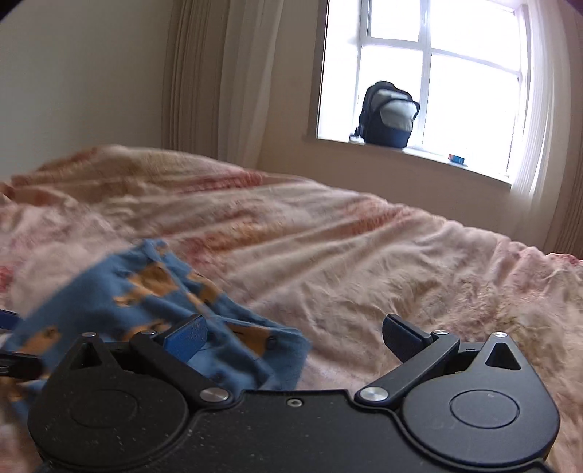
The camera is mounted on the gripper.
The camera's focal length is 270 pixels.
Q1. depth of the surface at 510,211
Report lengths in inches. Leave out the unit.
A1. 43.7

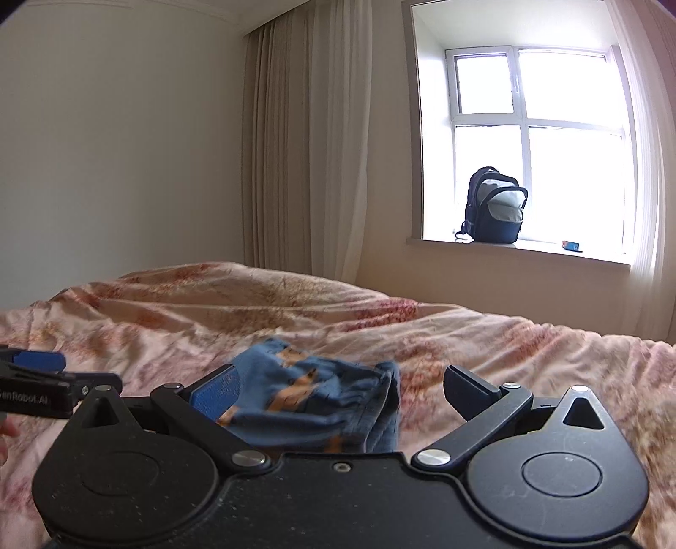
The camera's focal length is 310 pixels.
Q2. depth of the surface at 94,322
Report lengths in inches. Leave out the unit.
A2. 21.4

